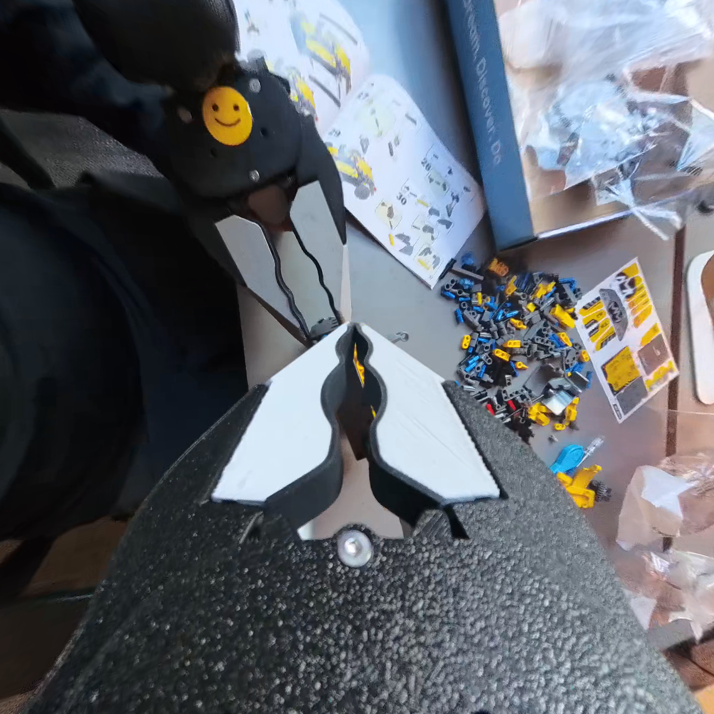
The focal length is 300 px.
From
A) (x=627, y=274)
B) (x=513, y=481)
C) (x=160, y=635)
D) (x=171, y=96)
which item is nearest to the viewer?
(x=160, y=635)

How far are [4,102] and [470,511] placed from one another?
1.471 ft

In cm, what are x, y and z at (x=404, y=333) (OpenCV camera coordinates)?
(4.9, -2.4, 31.1)

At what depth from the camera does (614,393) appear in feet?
1.365

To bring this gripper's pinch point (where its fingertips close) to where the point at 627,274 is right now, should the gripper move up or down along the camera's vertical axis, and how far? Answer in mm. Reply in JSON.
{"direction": "up", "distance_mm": 97}

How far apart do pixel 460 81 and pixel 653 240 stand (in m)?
0.336

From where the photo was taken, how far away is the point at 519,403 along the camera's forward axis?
0.371 meters

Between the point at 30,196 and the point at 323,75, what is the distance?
32.0cm

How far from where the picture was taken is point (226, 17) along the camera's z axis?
9.3 cm

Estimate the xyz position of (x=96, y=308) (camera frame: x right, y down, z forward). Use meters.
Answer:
(-0.268, -0.050, 0.308)

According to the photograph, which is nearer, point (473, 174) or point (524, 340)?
point (473, 174)

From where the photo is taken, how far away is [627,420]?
427mm

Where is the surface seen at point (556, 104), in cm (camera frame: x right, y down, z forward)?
(21.9, -27.8, 32.9)

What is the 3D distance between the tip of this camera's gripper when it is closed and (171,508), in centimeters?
10.9

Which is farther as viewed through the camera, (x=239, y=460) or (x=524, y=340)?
(x=524, y=340)

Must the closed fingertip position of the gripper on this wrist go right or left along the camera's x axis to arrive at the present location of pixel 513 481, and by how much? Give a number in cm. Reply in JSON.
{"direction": "right", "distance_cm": 3.6}

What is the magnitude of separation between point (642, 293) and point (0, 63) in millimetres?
695

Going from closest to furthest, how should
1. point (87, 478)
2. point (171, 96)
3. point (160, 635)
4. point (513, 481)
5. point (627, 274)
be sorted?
point (160, 635)
point (513, 481)
point (171, 96)
point (87, 478)
point (627, 274)

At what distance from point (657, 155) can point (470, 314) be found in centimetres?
24.4

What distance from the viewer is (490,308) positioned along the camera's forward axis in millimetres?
352

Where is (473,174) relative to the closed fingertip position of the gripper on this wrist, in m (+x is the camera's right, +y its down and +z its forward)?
(0.132, -0.191, 0.183)

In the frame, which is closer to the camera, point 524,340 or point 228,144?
point 228,144

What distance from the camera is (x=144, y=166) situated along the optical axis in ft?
2.746

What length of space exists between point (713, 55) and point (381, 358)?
52.8 centimetres

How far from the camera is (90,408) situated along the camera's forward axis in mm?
290

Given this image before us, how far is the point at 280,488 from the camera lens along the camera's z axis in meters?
0.065

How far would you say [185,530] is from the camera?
58 millimetres
